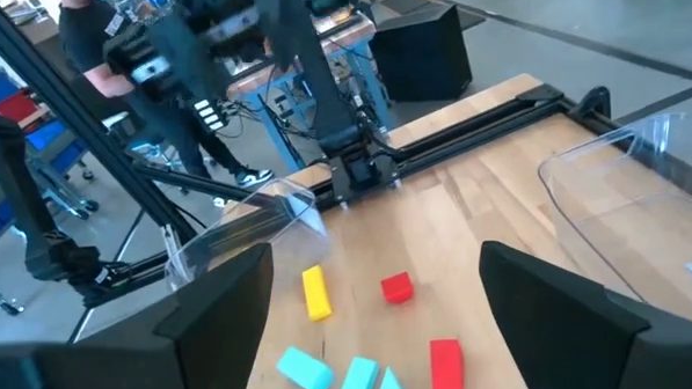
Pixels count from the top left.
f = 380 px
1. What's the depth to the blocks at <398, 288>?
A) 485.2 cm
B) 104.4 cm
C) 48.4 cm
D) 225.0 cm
C
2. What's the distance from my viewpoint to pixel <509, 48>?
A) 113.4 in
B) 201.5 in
A
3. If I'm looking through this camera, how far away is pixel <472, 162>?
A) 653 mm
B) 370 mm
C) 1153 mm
A
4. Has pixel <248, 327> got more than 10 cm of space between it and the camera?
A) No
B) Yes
A
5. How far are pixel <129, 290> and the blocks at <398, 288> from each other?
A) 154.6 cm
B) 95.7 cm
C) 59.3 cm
C
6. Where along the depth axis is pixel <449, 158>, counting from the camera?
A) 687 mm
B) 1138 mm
A
